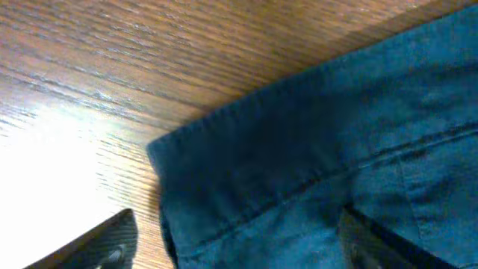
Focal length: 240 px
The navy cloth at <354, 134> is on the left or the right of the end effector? right
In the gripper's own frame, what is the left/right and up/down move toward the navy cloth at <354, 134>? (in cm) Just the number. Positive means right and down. [4.1, -3.5]
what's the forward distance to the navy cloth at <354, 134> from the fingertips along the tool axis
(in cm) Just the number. 0.6
